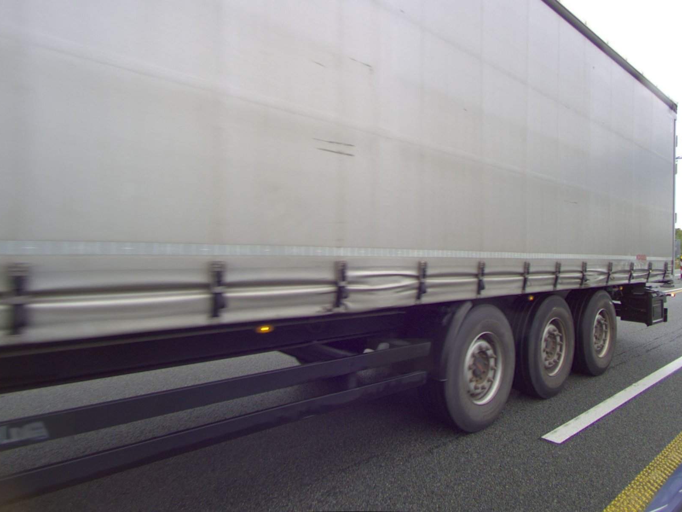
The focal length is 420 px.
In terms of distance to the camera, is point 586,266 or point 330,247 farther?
point 586,266

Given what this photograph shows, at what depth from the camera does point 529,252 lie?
12.4 feet

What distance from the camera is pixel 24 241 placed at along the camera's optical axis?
1.51 meters

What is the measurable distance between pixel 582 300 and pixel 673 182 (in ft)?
11.3

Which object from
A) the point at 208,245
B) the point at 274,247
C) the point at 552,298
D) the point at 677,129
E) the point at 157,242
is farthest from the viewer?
the point at 677,129

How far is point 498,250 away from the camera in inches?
136

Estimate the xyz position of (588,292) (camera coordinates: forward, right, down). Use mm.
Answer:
(4664, 2788, 398)

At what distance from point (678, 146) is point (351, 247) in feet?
24.1

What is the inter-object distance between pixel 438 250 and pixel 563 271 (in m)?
2.09

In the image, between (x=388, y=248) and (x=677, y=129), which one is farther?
(x=677, y=129)

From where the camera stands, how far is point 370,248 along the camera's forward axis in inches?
98.3

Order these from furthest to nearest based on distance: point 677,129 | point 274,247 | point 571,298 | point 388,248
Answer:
point 677,129 → point 571,298 → point 388,248 → point 274,247

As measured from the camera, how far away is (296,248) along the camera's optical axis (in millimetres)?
2200

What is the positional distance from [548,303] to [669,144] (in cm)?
456

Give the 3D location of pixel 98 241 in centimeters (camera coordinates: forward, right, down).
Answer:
(165, -92, -5)

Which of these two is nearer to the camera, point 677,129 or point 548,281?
point 548,281

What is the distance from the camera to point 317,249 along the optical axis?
2.28 metres

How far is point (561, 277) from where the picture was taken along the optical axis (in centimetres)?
425

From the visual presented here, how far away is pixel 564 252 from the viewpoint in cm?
424

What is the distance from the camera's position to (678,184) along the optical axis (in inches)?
268

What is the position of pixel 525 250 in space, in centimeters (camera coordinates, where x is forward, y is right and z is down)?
(373, 165, -4)

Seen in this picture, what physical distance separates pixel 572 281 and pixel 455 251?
7.02ft

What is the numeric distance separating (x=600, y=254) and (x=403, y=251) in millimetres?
3420
